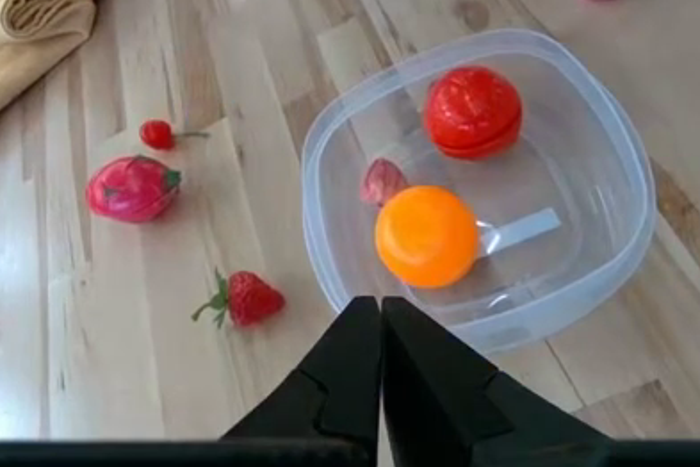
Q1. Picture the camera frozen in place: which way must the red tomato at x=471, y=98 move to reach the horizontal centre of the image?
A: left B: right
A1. A

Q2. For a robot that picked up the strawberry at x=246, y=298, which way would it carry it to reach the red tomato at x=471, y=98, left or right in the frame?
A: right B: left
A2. A

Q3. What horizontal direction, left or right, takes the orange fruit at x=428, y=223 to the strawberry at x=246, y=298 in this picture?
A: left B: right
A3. A

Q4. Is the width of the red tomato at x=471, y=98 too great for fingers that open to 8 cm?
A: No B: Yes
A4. A

